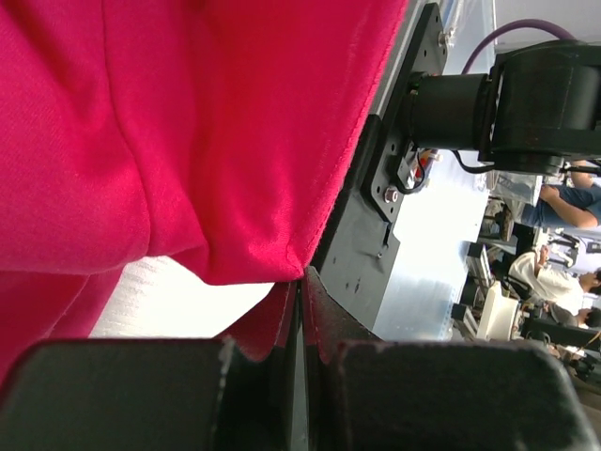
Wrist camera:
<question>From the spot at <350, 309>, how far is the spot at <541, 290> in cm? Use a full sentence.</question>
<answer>distance from the spot at <350, 309> to the spot at <541, 290> is roughly 385 cm</answer>
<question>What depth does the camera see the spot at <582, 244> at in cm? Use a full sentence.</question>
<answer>Looking through the camera, the spot at <582, 244> is about 359 cm away.</answer>
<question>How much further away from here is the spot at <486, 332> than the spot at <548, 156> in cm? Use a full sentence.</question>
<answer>The spot at <486, 332> is farther from the camera than the spot at <548, 156> by 59 cm.</answer>
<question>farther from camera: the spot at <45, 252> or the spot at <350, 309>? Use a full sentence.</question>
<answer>Given the spot at <45, 252> and the spot at <350, 309>, the farther one from the lens is the spot at <350, 309>.</answer>
